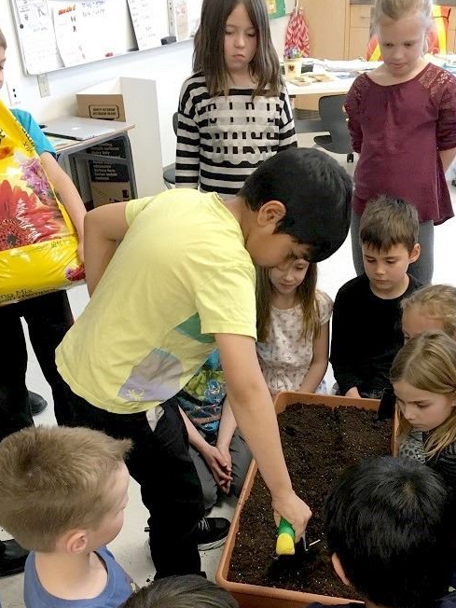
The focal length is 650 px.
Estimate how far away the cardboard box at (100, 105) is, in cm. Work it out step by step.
Edges: (77, 107), (124, 107)
Physical size ≈ 30.2 cm
Apparent size = 124 - 77 = 47 px
Distance = focal length * physical size / apparent size = 650 * 30.2 / 47 = 417.7 cm
